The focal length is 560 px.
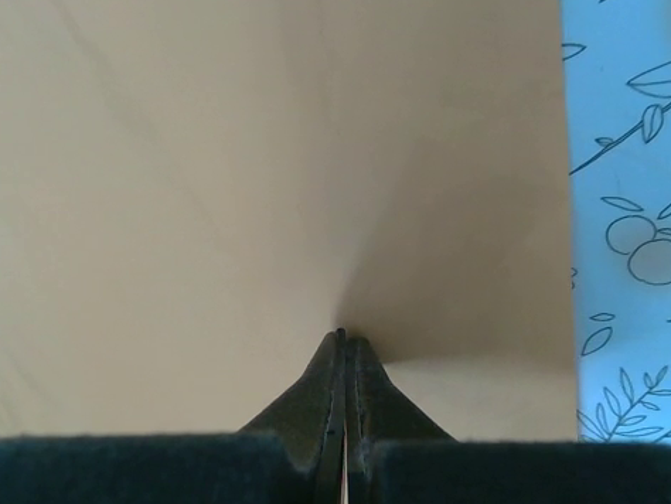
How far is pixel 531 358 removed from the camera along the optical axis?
12.5 centimetres

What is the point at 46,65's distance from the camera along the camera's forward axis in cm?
15.6

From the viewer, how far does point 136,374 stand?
0.673 feet

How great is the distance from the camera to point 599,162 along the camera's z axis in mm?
101

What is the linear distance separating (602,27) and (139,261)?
0.140 metres

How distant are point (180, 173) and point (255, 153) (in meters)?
0.026

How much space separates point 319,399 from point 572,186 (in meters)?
0.062

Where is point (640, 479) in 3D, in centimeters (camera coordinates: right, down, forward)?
(1.8, 1.3, 3.1)

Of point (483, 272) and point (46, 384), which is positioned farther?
point (46, 384)

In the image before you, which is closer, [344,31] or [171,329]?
[344,31]

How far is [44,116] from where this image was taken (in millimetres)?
165

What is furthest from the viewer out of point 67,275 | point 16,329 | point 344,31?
point 16,329

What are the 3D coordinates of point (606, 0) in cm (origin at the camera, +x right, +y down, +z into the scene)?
(4.4, -4.1, 9.0)

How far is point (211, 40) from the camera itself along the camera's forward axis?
5.04 inches

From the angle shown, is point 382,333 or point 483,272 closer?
point 483,272

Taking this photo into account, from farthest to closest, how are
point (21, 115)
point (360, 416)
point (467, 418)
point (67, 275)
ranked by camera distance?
1. point (67, 275)
2. point (21, 115)
3. point (467, 418)
4. point (360, 416)

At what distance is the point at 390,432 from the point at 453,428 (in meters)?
0.071

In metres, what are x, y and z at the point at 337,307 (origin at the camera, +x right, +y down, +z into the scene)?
(0.001, 0.015, 0.145)

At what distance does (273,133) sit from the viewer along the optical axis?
0.430 feet

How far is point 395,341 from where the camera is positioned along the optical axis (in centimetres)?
14.2

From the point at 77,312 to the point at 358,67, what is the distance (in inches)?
5.77

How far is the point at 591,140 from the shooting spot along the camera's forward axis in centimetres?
10.0

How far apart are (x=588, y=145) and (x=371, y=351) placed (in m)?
0.064
